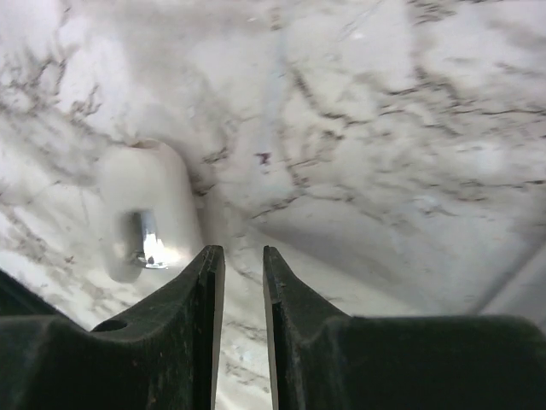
The range from the camera to point [403, 230] is 13 cm.
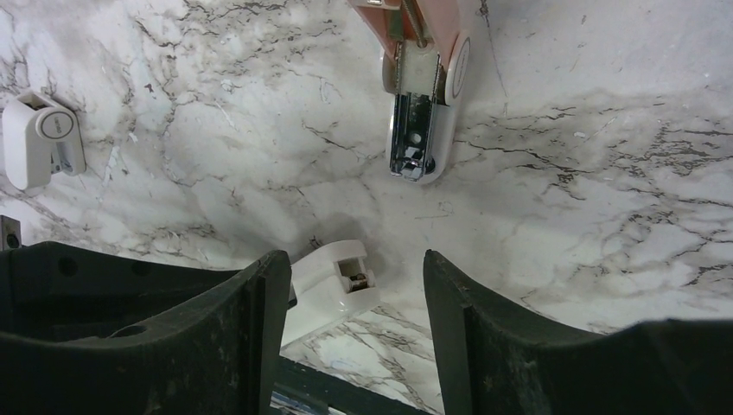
The range from the camera to point [386, 280] is 22 cm.
